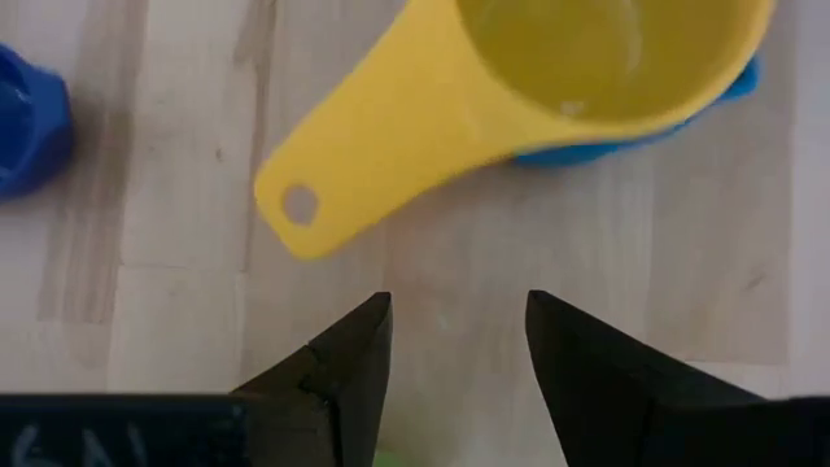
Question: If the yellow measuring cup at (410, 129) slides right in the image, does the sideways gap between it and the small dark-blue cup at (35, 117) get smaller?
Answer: No

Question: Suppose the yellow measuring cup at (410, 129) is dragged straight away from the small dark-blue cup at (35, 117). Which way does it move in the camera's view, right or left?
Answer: Right

